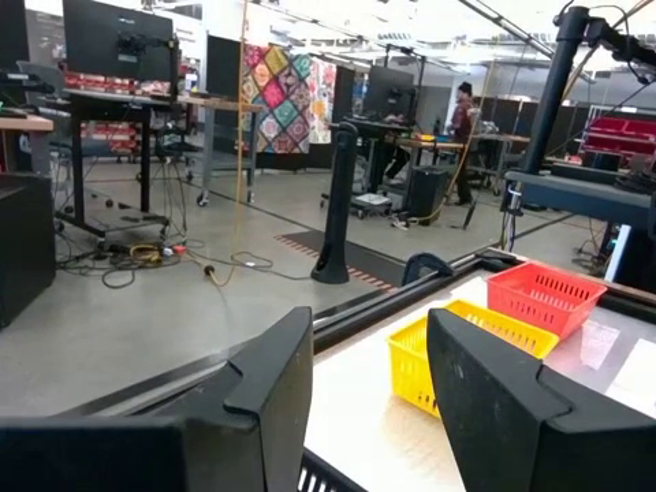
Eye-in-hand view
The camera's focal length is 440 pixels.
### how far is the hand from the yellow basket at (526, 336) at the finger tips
388 millimeters

